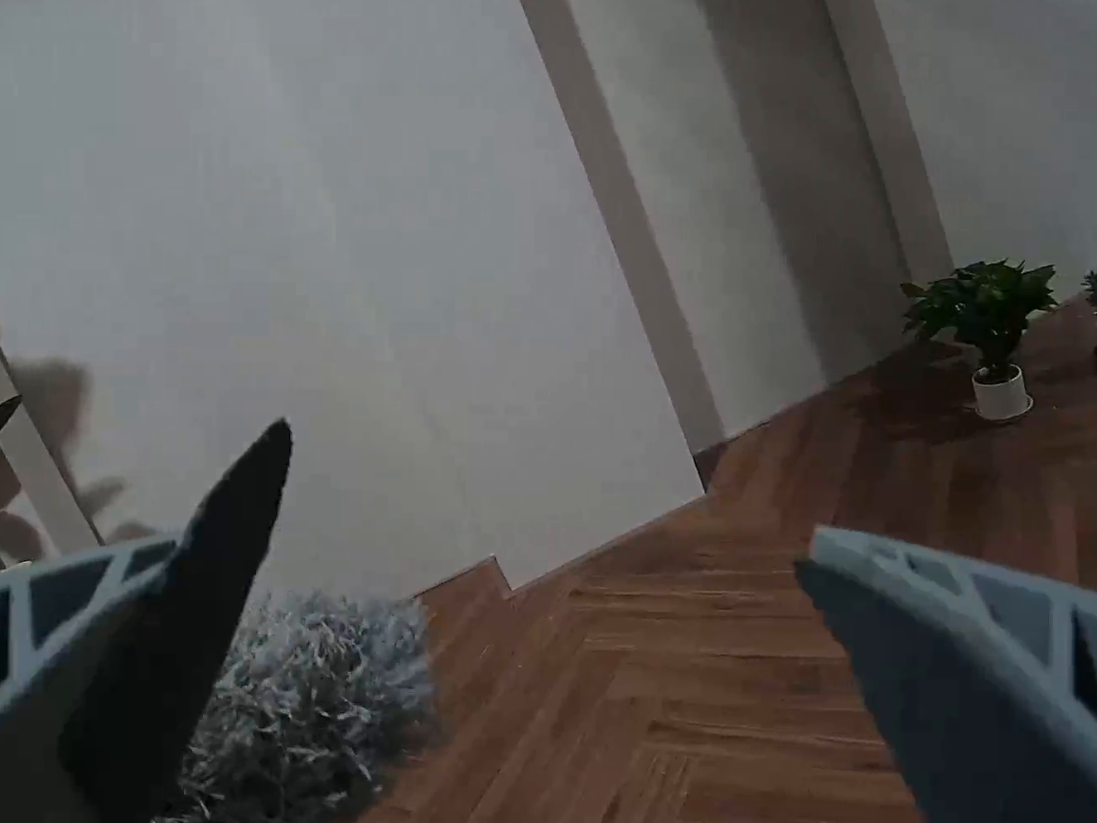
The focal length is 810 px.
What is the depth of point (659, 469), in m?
1.808
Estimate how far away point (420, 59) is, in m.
1.585
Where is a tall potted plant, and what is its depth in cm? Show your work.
Pixel: (985, 305)
Endpoints: (976, 263), (988, 419)
Size in pixels = √((988 - 976)² + (419 - 263)²) = 156 px
Actual size ≈ 34.1 cm
Distance = focal length × actual size / size in pixels = 810 × 34.1 / 156 = 177.1 cm
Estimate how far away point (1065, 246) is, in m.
2.005
